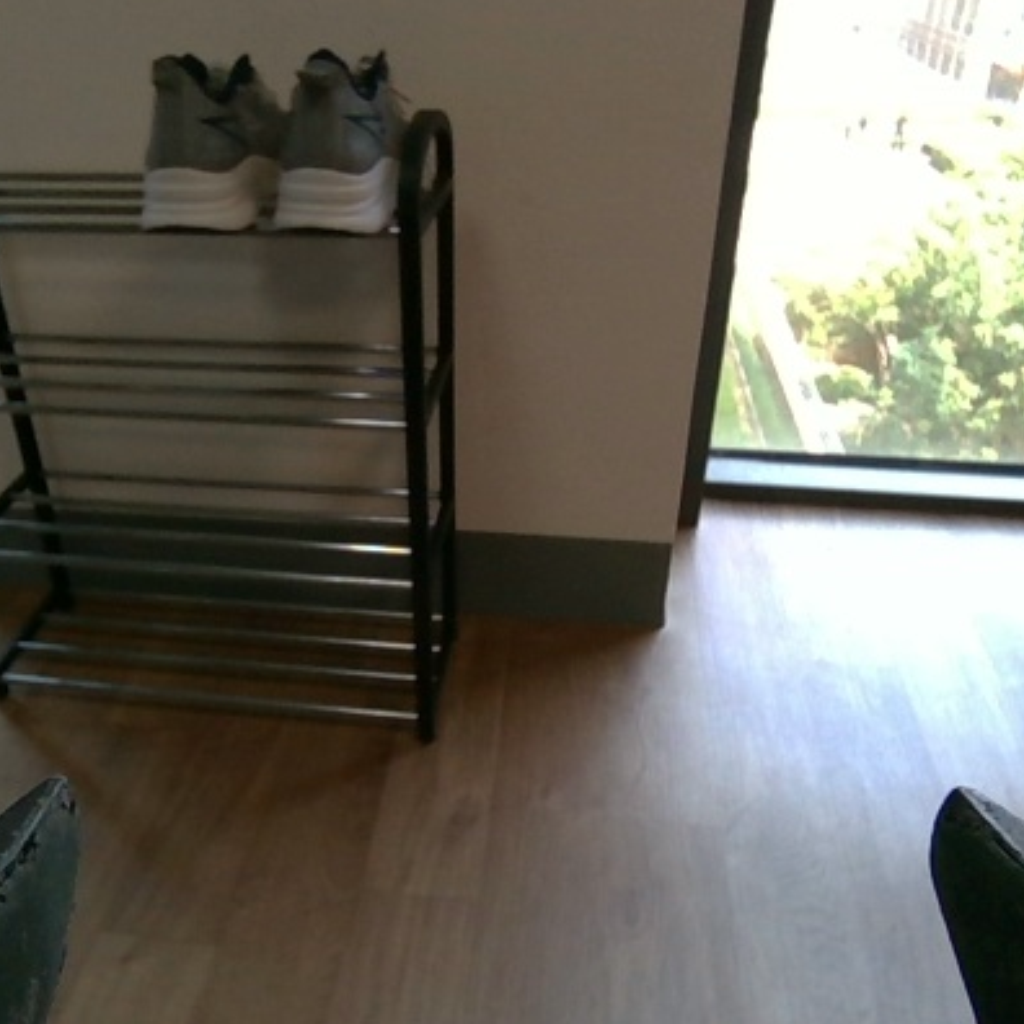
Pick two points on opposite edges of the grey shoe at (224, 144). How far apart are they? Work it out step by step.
Actual span ≈ 9.7 cm
Edges: (152, 141), (278, 147)
Span in pixels = √((278 − 152)² + (147 − 141)²) = 126 px
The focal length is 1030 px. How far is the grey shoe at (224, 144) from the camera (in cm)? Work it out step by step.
Distance from the camera = focal length × actual span ÷ span in pixels = 1030 × 9.7 ÷ 126 = 79.3 cm
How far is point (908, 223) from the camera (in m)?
1.200
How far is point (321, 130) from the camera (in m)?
0.764
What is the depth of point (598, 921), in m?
0.815
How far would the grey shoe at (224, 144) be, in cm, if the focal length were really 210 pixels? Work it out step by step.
Distance from the camera = focal length × actual span ÷ span in pixels = 210 × 9.7 ÷ 126 = 16.2 cm
